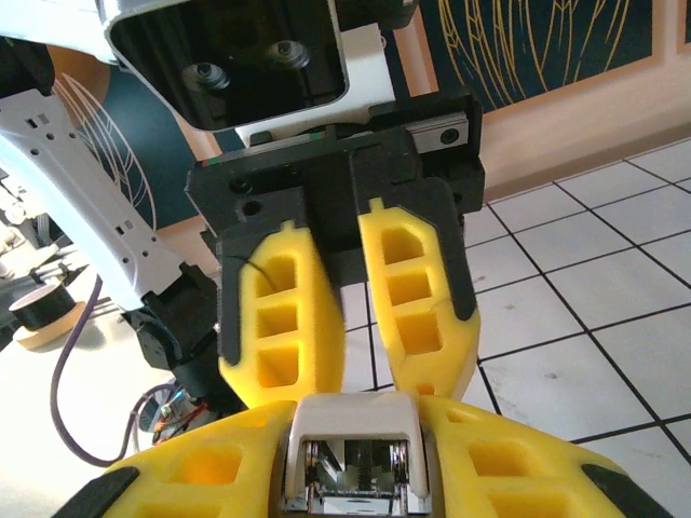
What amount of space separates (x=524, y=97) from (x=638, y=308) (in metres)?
0.394

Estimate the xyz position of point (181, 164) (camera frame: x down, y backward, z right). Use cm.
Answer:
(-15.7, -67.5, -25.9)

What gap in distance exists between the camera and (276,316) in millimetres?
114

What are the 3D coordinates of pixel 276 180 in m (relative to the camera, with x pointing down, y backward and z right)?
(-0.025, -0.129, -0.021)

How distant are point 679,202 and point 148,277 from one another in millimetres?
580

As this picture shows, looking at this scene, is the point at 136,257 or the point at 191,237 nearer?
the point at 136,257

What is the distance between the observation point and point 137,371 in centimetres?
59.1

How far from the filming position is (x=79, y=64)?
0.564 metres

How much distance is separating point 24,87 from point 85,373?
0.450 m

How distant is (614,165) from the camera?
0.607 m

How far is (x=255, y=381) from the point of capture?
10.7 centimetres

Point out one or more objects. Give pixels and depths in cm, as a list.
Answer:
- stapler (350, 453): 7.9 cm

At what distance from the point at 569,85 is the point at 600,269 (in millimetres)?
346

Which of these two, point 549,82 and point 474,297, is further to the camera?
point 549,82

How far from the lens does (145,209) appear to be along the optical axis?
0.710 metres

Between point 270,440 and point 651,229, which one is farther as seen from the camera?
point 651,229

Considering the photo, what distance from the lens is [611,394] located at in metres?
0.323

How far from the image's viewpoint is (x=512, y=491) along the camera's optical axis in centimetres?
5.7
